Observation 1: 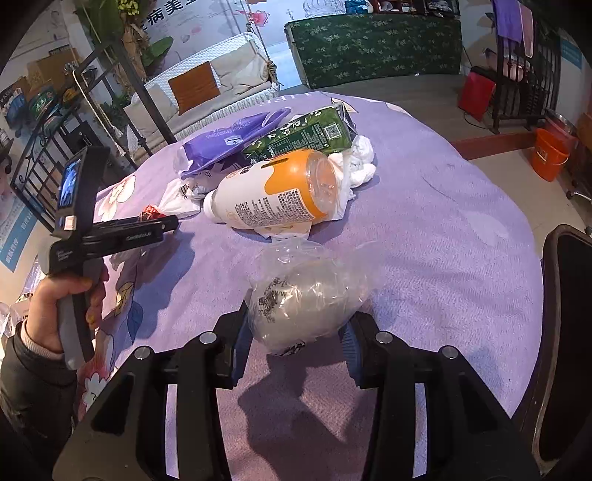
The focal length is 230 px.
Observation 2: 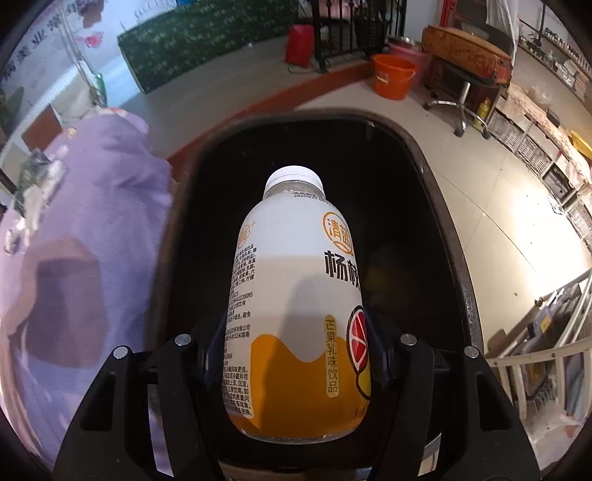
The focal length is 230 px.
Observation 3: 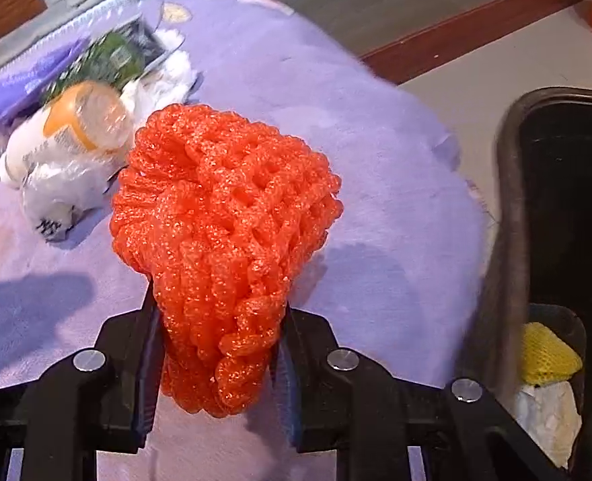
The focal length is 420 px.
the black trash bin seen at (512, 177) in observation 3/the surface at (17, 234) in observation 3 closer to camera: The black trash bin seen at (512, 177) in observation 3
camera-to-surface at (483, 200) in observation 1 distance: 14.7 cm
